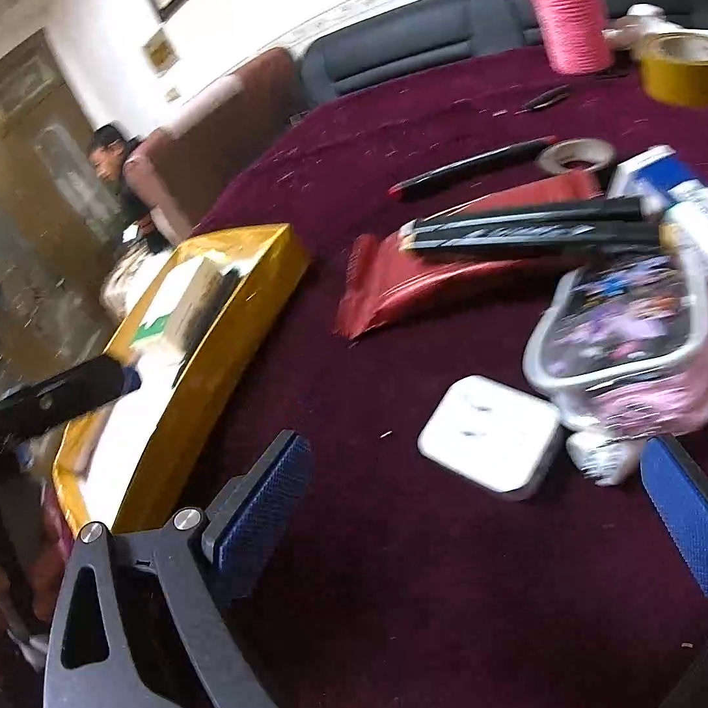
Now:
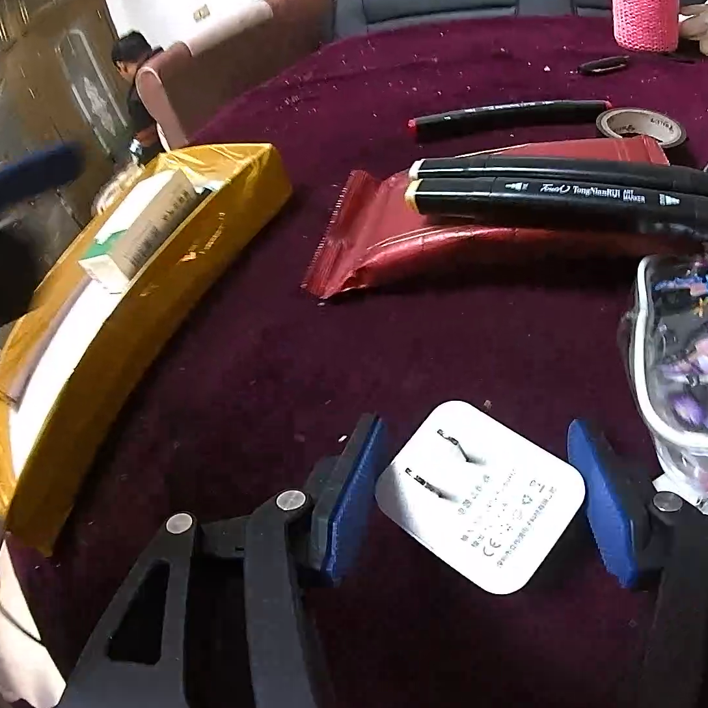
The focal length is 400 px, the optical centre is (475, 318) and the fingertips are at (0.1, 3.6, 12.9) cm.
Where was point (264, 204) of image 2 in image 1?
[290, 275]
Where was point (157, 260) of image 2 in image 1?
[212, 333]
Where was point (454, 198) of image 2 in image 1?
[437, 248]
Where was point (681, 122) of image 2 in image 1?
[612, 141]
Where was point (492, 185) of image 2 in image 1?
[461, 239]
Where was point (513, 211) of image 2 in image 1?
[478, 255]
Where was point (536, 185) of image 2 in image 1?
[491, 235]
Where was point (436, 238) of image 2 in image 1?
[430, 280]
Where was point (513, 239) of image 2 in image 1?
[483, 272]
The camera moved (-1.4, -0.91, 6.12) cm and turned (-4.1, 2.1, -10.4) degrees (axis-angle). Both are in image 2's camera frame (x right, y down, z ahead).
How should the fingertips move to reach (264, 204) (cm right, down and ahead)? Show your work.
Same point in image 1: (290, 275)
Lens distortion: too large to triangulate
Estimated depth ≈ 22.9 cm
Right of the camera ≈ -13.9 cm
Down from the camera ≈ -7.5 cm
Offset = (right, down, depth) - fingertips = (-13.9, -7.5, 22.9) - (0.1, 3.6, 12.9) = (-14.0, -11.1, 10.0) cm
Would closing now pinch that exact spot? no
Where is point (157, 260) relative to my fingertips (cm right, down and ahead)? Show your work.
Same point in image 1: (212, 333)
Lens distortion: too large to triangulate
Estimated depth ≈ 17.0 cm
Right of the camera ≈ -17.9 cm
Down from the camera ≈ -3.2 cm
Offset = (right, down, depth) - fingertips = (-17.9, -3.2, 17.0) - (0.1, 3.6, 12.9) = (-18.0, -6.8, 4.1) cm
Would closing now pinch that exact spot? no
